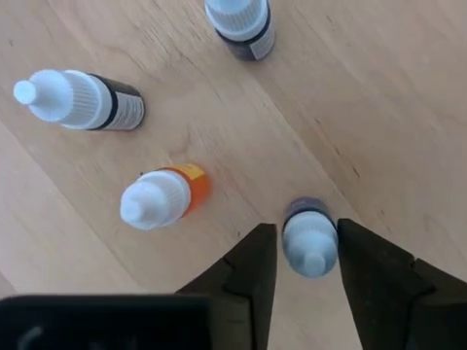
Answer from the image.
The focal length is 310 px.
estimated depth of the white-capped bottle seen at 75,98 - 9 cm
